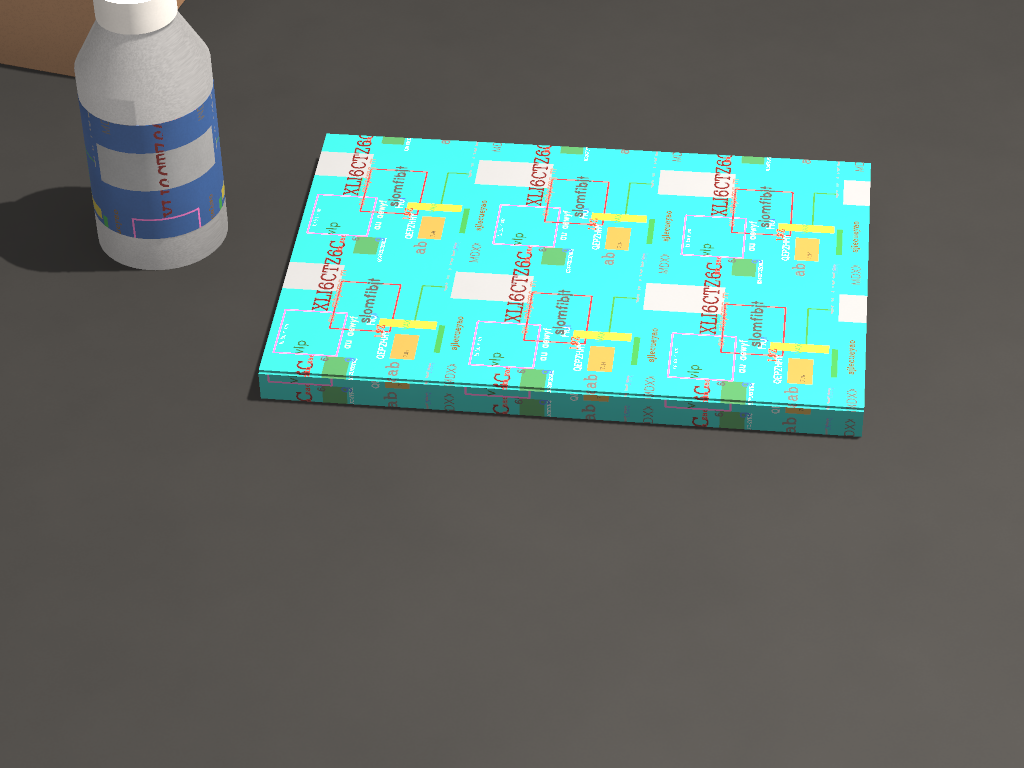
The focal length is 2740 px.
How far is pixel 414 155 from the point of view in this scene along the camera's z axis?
3.548 feet

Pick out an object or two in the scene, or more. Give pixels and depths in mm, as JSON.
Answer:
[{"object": "bottle", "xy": [151, 135], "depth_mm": 1008}]

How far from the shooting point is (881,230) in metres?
1.061

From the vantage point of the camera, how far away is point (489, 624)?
0.902 metres

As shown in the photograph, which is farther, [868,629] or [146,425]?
[146,425]

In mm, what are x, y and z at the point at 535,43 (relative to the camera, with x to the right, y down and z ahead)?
(10, -144, 1163)

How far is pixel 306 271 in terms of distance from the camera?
102.6 centimetres

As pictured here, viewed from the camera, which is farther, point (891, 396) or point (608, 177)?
point (608, 177)

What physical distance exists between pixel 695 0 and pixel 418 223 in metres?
0.209

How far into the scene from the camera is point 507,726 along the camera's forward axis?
2.847ft

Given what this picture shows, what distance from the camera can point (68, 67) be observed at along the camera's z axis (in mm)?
1146

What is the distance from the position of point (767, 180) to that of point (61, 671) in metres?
0.348

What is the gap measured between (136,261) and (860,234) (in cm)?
27.6

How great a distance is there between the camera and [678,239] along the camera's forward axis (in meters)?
1.038

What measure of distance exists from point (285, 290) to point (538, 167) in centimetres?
12.1

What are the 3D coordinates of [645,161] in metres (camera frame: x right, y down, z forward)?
(0.052, -0.087, 1.076)

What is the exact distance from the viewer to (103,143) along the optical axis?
1.016 metres
